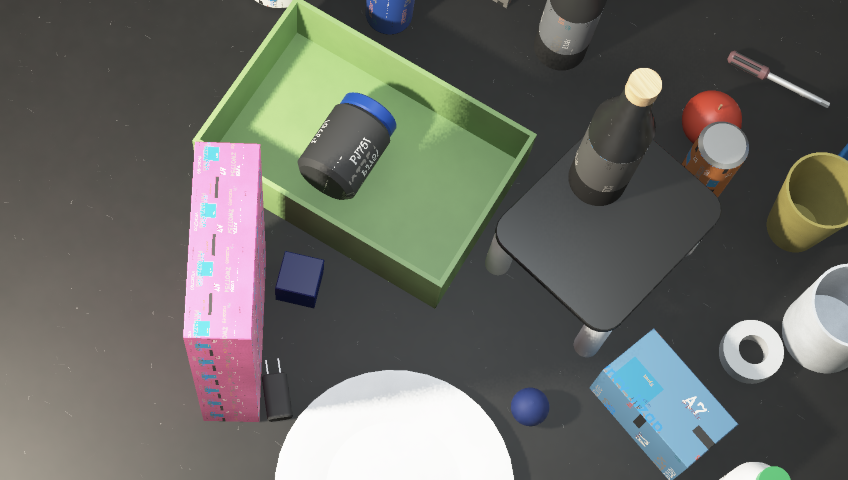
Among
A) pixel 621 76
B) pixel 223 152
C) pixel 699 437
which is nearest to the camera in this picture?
pixel 223 152

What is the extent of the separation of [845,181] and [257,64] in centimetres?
63.4

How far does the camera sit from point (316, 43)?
174.0cm

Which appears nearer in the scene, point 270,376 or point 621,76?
point 270,376

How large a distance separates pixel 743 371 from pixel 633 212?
0.212 m

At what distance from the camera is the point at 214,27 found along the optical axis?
1741mm

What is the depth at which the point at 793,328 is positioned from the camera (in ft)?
5.374

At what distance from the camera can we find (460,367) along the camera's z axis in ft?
5.362

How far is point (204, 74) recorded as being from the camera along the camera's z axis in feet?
5.647

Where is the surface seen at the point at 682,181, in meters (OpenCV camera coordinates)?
(0.266, -0.060, 1.604)

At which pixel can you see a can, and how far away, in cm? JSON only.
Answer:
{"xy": [717, 155], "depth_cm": 159.1}

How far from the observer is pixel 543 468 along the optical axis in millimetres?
1606

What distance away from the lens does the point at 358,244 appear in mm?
1608

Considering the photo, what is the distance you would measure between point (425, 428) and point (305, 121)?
364mm

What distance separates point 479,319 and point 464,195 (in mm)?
140

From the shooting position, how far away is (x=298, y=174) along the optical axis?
1688mm

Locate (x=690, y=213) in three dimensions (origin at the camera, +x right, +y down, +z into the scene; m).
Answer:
(0.272, -0.027, 1.593)

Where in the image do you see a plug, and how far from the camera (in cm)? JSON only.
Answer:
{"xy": [277, 395], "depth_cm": 159.3}
